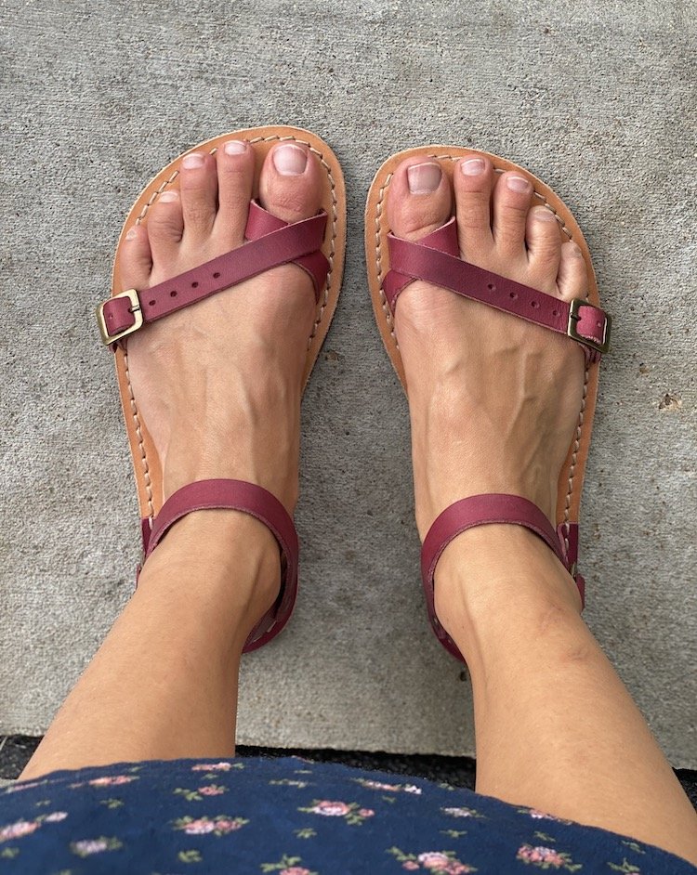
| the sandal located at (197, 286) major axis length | 9 inches. |
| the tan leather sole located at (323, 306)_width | 4 inches. |
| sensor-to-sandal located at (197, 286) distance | 17 inches. |
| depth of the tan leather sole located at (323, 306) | 18 inches. |
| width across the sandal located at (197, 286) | 4 inches. |
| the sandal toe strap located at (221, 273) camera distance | 17 inches. |
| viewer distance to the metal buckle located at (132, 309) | 17 inches. |
